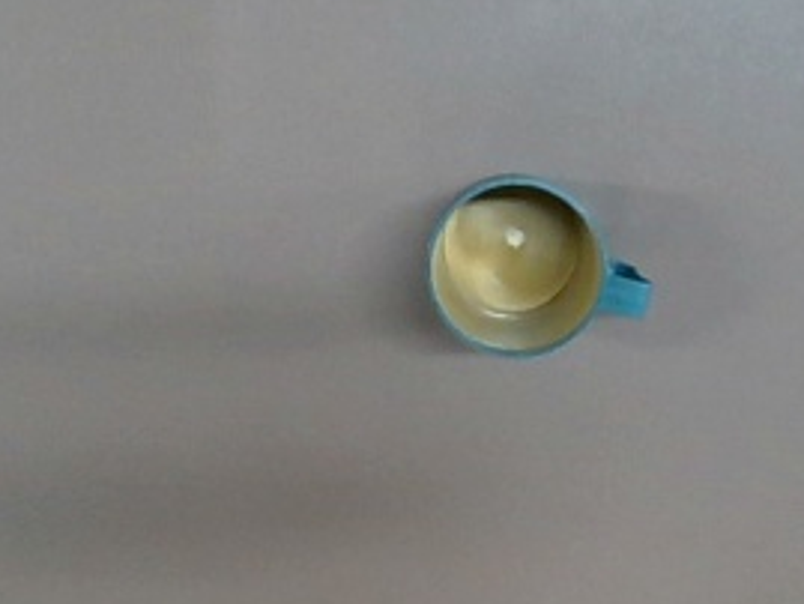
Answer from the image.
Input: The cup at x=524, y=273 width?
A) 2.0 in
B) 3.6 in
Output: B) 3.6 in
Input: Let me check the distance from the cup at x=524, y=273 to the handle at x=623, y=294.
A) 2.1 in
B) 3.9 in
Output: A) 2.1 in
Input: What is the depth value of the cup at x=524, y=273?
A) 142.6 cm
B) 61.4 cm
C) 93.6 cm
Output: B) 61.4 cm
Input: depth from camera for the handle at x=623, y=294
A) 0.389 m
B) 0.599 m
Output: B) 0.599 m
